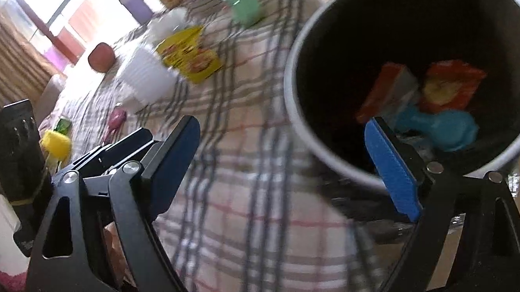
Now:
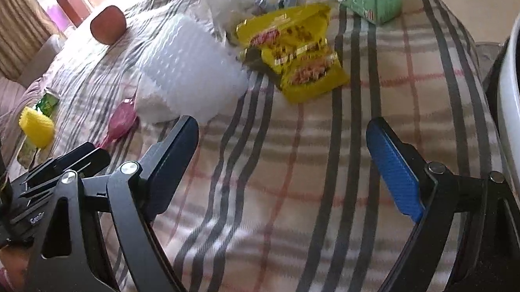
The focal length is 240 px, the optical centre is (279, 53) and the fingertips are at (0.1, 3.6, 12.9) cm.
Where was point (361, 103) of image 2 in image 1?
[225, 78]
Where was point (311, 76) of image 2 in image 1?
[201, 66]
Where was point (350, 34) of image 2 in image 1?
[228, 38]
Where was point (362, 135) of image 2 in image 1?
[224, 96]
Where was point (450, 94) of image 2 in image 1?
[264, 64]
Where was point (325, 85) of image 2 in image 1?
[210, 70]
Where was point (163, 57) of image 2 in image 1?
[128, 71]
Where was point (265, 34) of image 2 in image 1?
[169, 48]
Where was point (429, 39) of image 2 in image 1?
[267, 31]
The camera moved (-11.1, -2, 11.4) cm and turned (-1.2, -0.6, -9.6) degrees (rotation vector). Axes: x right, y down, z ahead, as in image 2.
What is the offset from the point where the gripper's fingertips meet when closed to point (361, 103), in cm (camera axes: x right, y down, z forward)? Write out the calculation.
Same point in image 1: (225, 78)
Lens distortion: small
Corrected for the turn = (225, 78) rotated by (1.2, 0.6, 9.6) degrees = (225, 64)
Disparity in x = 225 − 361 = -136 px
Pixels from centre = 225 − 279 = -54 px
Depth = (focal length × move right − pixels from centre × move ahead) / disparity = (240 × (-11.1) − (-54) × 11.4) / (-136) = (-2664 − (-615.6)) / (-136) = -2048.4 / (-136) = 15.1 cm
Right of the camera ≈ 5.4 cm
Down from the camera ≈ 3.3 cm
Offset = (right, down, depth) − fingertips = (5.4, 3.3, 15.1) − (0.1, 3.6, 12.9) = (5.3, -0.3, 2.2) cm
Would the fingertips close on that exact spot? no
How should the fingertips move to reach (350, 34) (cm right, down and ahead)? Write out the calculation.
Same point in image 1: (228, 38)
Lens distortion: small
Corrected for the turn = (228, 38) rotated by (1.2, 0.6, 9.6) degrees = (234, 25)
Disparity in x = 234 − 350 = -116 px
Pixels from centre = 234 − 279 = -45 px
Depth = (focal length × move right − pixels from centre × move ahead) / disparity = (240 × (-11.1) − (-45) × 11.4) / (-116) = (-2664 − (-513)) / (-116) = -2151 / (-116) = 18.5 cm
Right of the camera = (x − centre x) × depth / focal length = (350 − 279) × 18.5 / 240 = 5.5 cm
Down from the camera = (y − centre y) × depth / focal length = (34 − 53) × 18.5 / 240 = -1.5 cm
Offset = (right, down, depth) − fingertips = (5.5, -1.5, 18.5) − (0.1, 3.6, 12.9) = (5.4, -5.1, 5.6) cm
Would the fingertips close on that exact spot? no
